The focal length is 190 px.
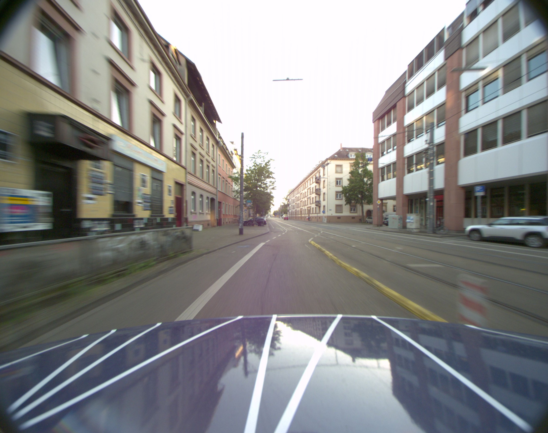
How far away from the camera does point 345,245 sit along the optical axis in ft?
33.8

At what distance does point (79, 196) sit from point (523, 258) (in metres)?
16.6

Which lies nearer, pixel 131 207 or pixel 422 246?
pixel 131 207

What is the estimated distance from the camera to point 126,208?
908cm

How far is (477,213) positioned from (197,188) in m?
28.8

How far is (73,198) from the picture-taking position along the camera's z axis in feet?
21.1

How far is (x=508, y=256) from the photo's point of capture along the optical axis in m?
8.00

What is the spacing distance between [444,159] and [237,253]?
20.9m

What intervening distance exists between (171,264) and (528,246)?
16.1 meters

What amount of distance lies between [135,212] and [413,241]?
1603 centimetres

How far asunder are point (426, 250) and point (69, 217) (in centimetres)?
1416

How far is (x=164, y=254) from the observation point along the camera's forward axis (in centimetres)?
619

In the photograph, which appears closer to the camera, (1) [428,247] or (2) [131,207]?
(2) [131,207]

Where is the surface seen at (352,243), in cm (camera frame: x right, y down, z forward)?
(454, 142, 1127)

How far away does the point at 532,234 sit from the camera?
364 inches

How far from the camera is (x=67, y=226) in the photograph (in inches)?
252

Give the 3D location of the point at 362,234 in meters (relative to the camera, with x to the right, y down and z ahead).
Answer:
(7.58, 1.37, 16.77)

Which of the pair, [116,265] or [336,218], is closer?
[116,265]

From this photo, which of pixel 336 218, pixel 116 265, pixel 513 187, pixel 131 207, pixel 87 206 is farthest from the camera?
pixel 336 218

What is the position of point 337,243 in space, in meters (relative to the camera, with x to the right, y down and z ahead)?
(3.65, 1.43, 11.28)

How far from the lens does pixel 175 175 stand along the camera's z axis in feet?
44.9

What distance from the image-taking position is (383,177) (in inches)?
1034

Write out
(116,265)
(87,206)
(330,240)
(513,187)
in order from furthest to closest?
(513,187) > (330,240) > (87,206) > (116,265)
